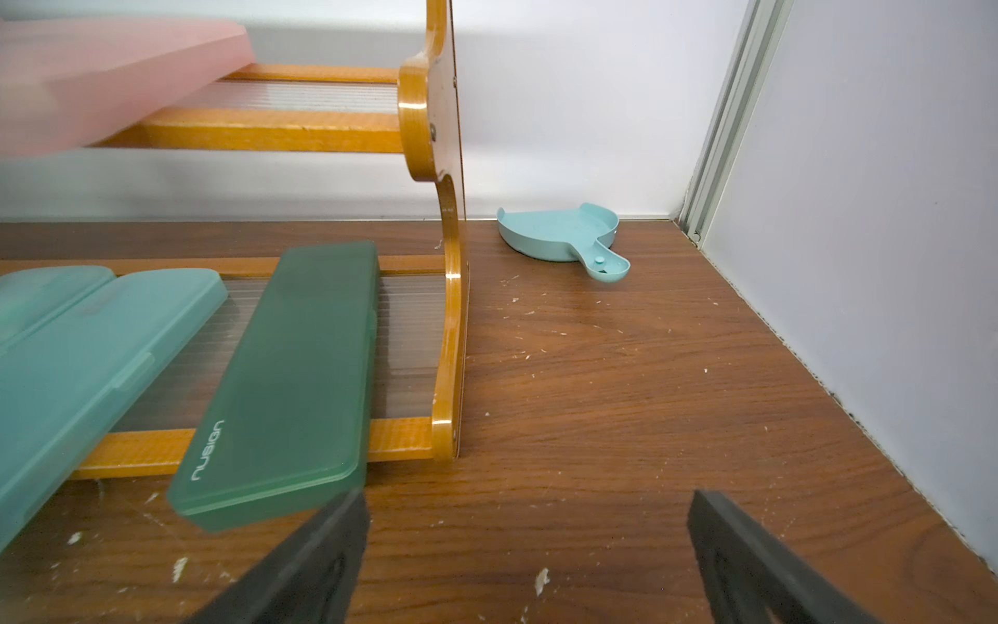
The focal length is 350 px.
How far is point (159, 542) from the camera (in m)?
0.172
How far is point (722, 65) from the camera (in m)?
0.413
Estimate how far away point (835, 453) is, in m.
0.220
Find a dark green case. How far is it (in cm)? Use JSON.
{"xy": [278, 445], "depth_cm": 16.1}
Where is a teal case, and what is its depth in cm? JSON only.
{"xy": [126, 349], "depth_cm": 21.7}
